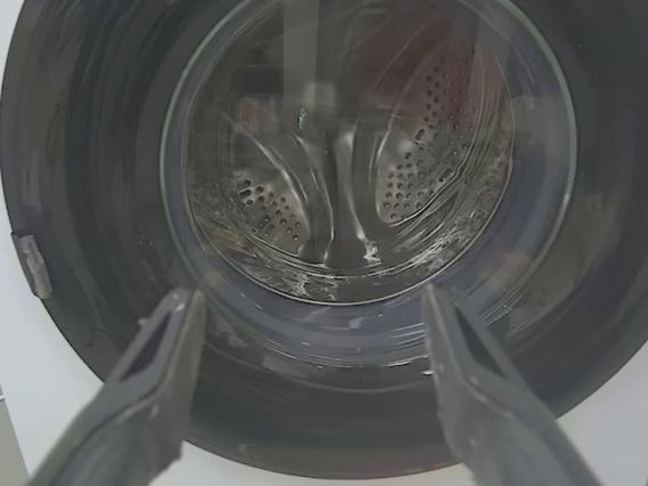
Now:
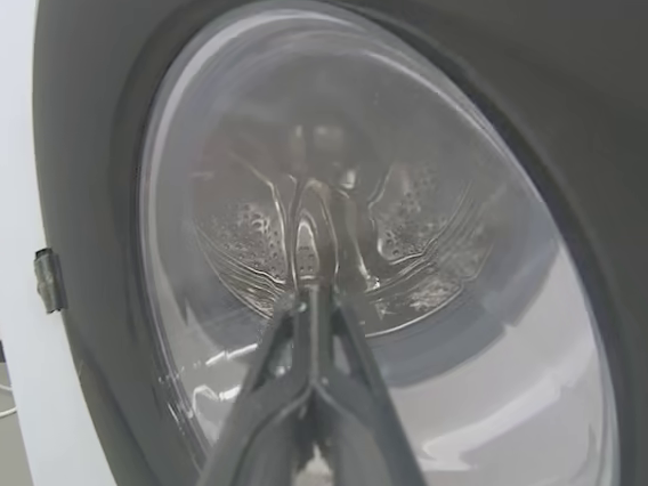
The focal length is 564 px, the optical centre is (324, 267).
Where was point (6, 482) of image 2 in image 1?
[5, 467]
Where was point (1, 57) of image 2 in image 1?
out of view
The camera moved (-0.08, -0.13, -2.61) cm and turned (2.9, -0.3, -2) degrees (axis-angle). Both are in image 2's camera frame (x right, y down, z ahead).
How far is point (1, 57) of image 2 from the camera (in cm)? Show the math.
Match in image 1: out of view, so can't triangulate
Estimated depth ≈ 37.8 cm
